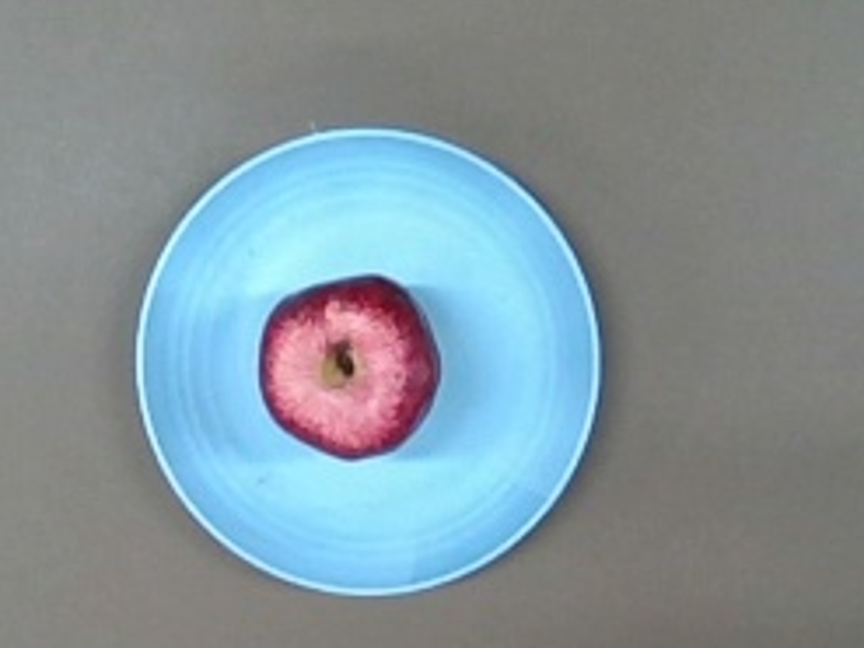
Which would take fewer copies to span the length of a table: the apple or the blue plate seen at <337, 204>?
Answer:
The blue plate.
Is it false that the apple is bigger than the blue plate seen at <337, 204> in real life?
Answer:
Yes.
